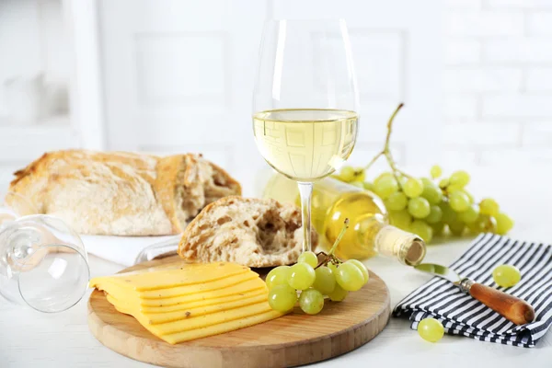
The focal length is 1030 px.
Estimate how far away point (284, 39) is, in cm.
79.2
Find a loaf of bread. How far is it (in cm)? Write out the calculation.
Pixel: (122, 190)
Opposite edges: (10, 187), (240, 192)
Span in pixels = √((240 − 10)² + (192 − 187)²) = 230 px
Physical span ≈ 22.7 cm
Depth = focal length × physical span ÷ span in pixels = 1030 × 22.7 ÷ 230 = 101.7 cm
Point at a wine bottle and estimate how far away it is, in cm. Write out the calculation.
Pixel: (359, 216)
Opposite edges: (270, 178), (423, 257)
Span in pixels = √((423 − 270)² + (257 − 178)²) = 172 px
Physical span ≈ 15.7 cm
Depth = focal length × physical span ÷ span in pixels = 1030 × 15.7 ÷ 172 = 94.0 cm
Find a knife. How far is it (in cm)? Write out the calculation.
Pixel: (485, 294)
Opposite edges: (419, 264), (534, 318)
Span in pixels = √((534 − 419)² + (318 − 264)²) = 127 px
Physical span ≈ 9.7 cm
Depth = focal length × physical span ÷ span in pixels = 1030 × 9.7 ÷ 127 = 78.7 cm
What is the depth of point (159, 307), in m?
0.758
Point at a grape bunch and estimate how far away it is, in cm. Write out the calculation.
Pixel: (431, 202)
Opposite edges: (334, 177), (512, 224)
Span in pixels = √((512 − 334)² + (224 − 177)²) = 184 px
Physical span ≈ 18.2 cm
Depth = focal length × physical span ÷ span in pixels = 1030 × 18.2 ÷ 184 = 101.9 cm
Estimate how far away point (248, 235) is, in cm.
88.8
